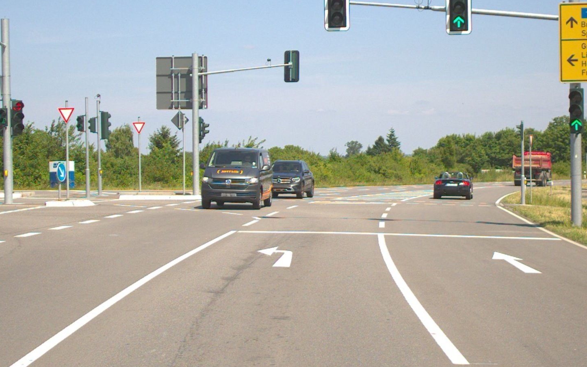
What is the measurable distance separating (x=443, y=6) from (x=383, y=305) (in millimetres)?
21615

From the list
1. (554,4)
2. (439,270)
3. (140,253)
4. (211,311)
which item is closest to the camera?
(211,311)

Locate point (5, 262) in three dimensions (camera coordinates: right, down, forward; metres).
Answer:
(-4.37, 1.19, 21.06)

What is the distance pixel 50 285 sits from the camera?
678 inches

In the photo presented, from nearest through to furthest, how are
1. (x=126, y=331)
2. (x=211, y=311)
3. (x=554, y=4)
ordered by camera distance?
(x=126, y=331) → (x=211, y=311) → (x=554, y=4)

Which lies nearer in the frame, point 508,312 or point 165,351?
point 165,351

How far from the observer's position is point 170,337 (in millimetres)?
12162

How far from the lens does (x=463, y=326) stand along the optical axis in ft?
43.5

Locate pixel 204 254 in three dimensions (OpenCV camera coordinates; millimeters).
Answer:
(-1466, 1163, 23008)

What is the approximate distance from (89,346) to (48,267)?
8658 millimetres

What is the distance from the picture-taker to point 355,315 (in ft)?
45.6

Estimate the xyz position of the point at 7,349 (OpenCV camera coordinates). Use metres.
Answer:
(-2.32, 1.34, 11.24)

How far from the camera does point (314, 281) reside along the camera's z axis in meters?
17.9

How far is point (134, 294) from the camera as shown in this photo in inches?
634

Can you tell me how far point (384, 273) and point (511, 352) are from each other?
7.61m

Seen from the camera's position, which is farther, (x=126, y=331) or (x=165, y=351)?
(x=126, y=331)

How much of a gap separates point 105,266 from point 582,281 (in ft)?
22.1

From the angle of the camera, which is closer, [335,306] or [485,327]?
[485,327]

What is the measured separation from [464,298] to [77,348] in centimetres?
590

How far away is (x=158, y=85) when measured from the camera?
198 feet

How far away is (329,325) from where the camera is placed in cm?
1309

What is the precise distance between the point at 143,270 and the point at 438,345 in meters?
8.33

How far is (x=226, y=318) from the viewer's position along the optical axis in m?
13.7
